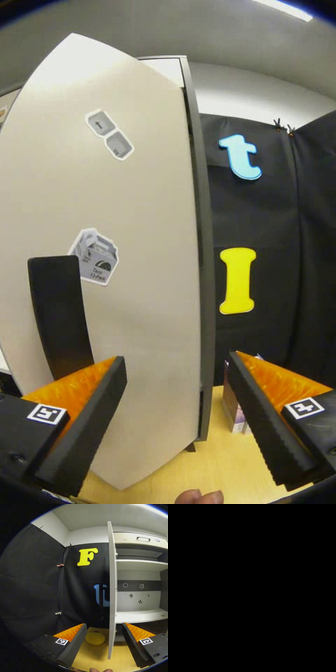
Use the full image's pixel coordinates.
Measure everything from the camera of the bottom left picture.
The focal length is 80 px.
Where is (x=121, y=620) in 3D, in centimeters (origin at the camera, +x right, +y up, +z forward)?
(23.7, -25.0, 40.4)

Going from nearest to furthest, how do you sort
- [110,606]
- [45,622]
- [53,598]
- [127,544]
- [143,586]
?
[110,606]
[127,544]
[143,586]
[45,622]
[53,598]

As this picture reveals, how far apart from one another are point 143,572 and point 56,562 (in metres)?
1.055

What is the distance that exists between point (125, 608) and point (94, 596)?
451 millimetres

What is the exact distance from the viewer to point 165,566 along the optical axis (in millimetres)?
288

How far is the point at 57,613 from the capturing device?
2.873ft

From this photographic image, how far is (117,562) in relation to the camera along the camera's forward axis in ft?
1.483

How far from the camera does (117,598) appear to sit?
25.52 inches

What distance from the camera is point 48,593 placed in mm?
803

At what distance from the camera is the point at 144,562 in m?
0.361

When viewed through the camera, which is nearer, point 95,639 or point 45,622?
point 95,639

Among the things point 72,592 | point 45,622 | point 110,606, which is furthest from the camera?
point 72,592

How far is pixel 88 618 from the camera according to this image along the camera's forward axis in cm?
97.6

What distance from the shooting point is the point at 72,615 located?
38.93 inches

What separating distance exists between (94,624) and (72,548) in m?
1.375

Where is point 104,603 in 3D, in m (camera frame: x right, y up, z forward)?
(0.268, -0.226, 0.931)

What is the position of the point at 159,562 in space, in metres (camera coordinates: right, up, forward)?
(0.501, 0.216, 0.288)

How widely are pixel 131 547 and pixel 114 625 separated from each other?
0.615 m

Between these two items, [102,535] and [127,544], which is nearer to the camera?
[127,544]

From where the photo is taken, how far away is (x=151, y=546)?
29.9 cm

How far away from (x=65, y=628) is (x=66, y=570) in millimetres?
949

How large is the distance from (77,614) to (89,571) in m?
0.698

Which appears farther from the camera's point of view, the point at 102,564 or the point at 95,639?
the point at 102,564
